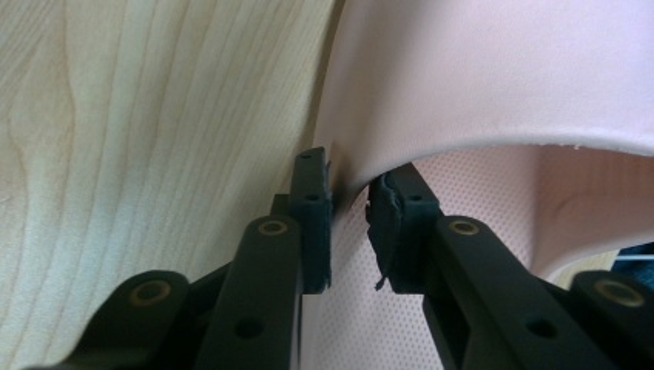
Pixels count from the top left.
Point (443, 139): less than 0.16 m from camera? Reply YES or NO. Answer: YES.
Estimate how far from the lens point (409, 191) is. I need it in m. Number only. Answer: 0.086
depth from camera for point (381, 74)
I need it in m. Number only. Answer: 0.095
